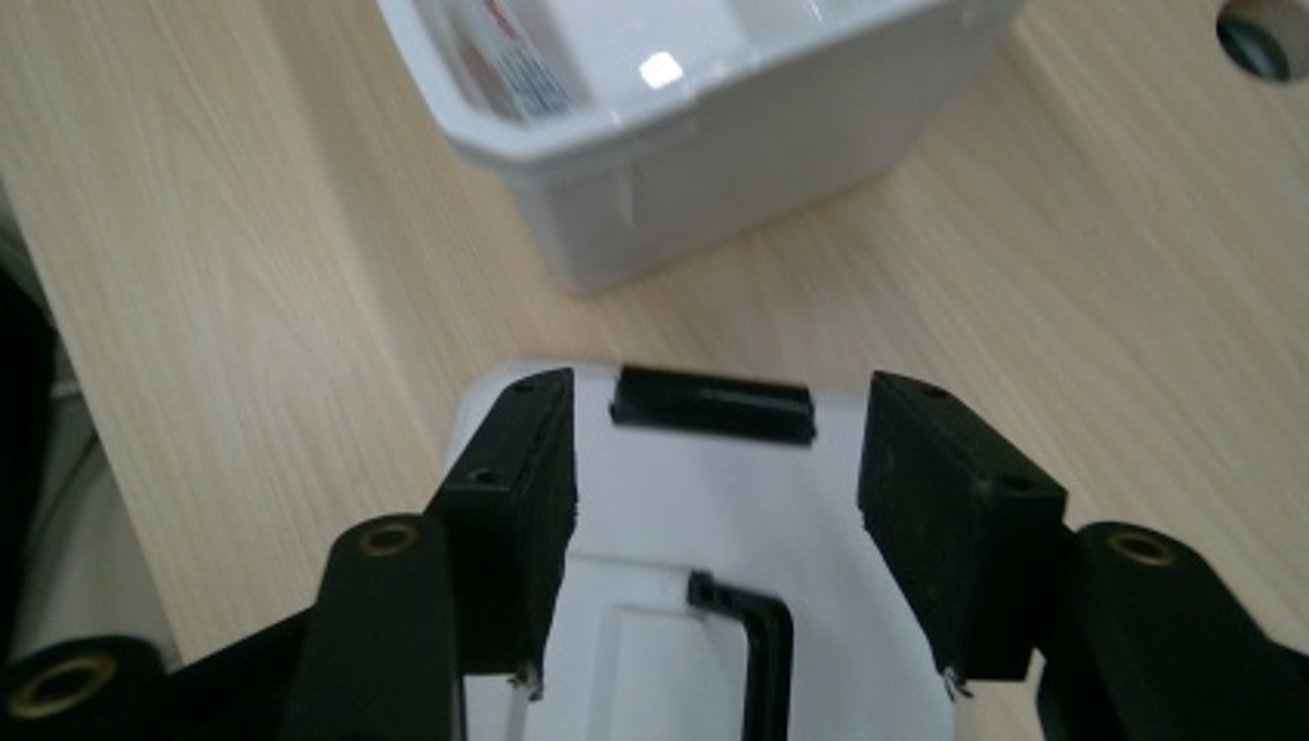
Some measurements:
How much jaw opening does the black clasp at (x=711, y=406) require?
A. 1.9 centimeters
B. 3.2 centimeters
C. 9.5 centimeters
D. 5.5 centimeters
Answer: A
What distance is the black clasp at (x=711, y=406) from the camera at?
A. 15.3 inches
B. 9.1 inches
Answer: B
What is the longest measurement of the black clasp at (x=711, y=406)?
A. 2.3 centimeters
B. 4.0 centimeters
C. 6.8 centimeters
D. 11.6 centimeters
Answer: C
